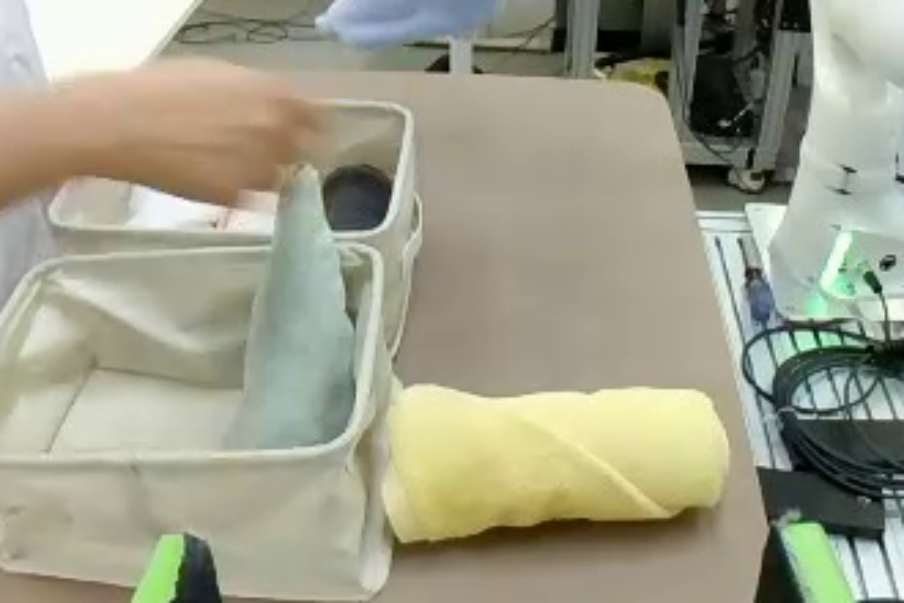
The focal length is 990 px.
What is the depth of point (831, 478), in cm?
88.7
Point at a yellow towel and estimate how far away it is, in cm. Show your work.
Pixel: (642, 453)
Edges: (393, 464), (727, 464)
Span in pixels = 727 - 393 = 334 px
True span ≈ 22.3 cm
Depth = focal length × true span / span in pixels = 990 × 22.3 / 334 = 66.1 cm
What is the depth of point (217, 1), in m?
3.985
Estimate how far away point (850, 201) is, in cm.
105.3
